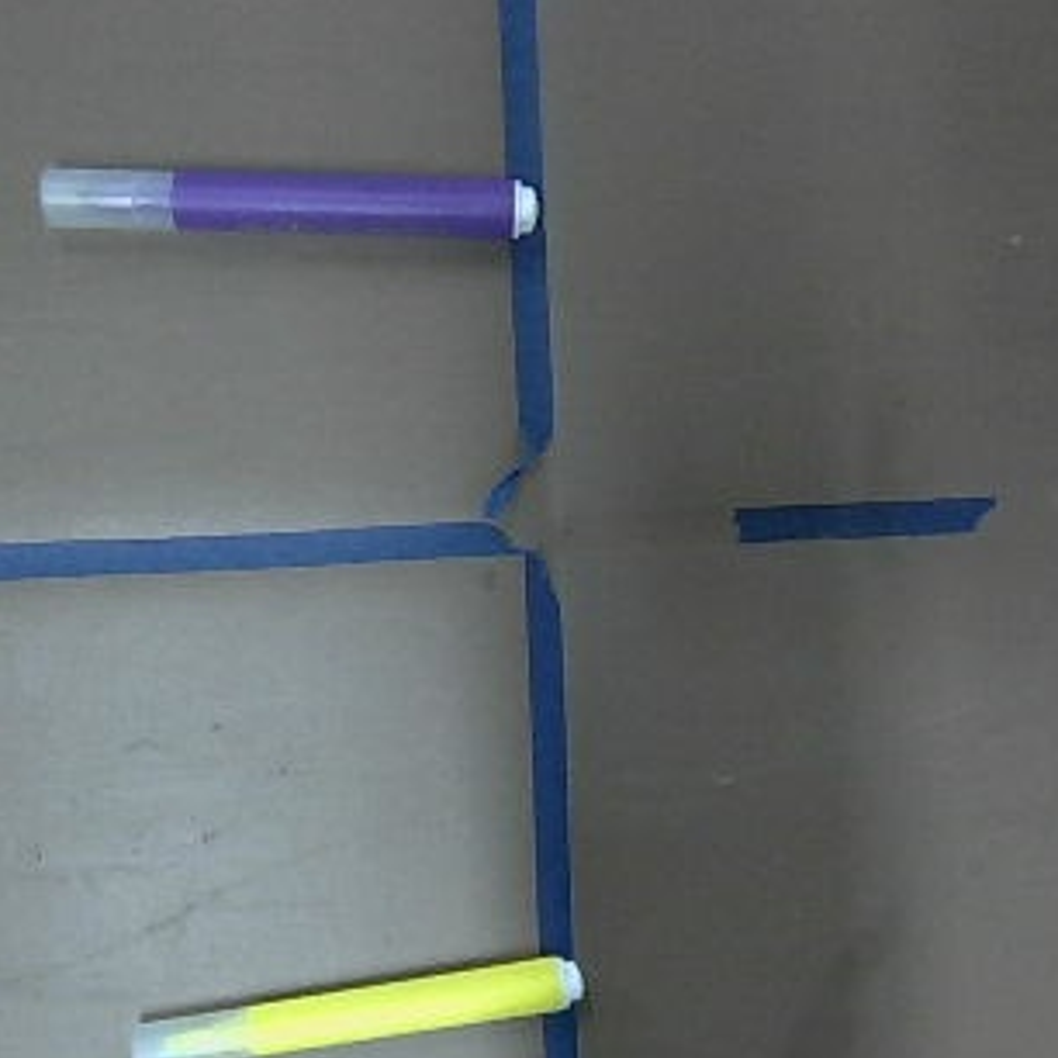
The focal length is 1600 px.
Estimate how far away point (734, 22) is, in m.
0.434
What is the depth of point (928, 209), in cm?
44.2
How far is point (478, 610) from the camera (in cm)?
45.7
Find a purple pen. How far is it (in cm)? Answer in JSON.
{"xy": [202, 202], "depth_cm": 43.0}
